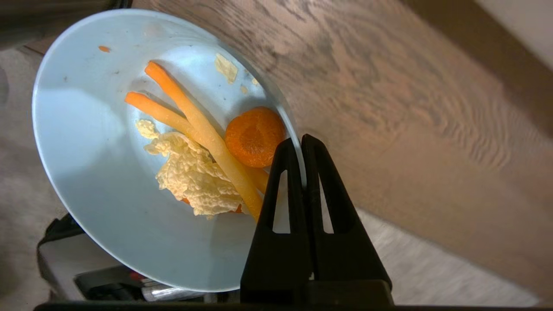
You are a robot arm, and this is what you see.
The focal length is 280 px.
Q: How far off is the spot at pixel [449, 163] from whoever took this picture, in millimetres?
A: 709 millimetres.
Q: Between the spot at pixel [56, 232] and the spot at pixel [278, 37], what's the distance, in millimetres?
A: 537 millimetres.
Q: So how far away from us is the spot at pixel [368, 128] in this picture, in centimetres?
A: 64.7 centimetres.
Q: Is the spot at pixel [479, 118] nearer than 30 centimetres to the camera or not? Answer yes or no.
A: No.
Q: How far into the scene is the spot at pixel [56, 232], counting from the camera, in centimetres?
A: 48.5 centimetres.
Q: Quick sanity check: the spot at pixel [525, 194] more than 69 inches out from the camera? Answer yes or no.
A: No.
